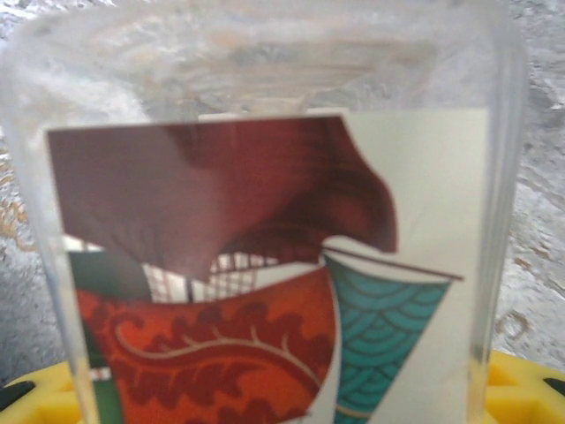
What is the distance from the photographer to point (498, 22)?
4.23 inches

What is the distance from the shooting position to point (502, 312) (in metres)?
0.128

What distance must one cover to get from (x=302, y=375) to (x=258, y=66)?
8.3 cm

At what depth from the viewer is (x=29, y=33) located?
89 mm

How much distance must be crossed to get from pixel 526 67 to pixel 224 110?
0.099m

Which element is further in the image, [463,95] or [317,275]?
[463,95]

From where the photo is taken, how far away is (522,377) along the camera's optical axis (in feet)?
0.202

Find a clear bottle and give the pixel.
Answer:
(266, 292)

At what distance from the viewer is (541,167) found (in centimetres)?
11.9

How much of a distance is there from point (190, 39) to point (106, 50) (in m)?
0.023

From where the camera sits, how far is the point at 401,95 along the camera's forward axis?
0.351 ft

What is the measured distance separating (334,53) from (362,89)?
0.014 m

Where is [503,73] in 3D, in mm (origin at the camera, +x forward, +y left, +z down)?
(111, -71, -45)

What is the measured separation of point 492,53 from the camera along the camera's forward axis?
0.109 metres

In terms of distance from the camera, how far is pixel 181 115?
9.8 centimetres

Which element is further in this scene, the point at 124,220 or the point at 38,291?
the point at 38,291

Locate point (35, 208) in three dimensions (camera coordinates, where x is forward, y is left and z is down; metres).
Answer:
(0.096, 0.070, -0.001)

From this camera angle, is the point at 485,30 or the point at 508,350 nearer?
the point at 485,30
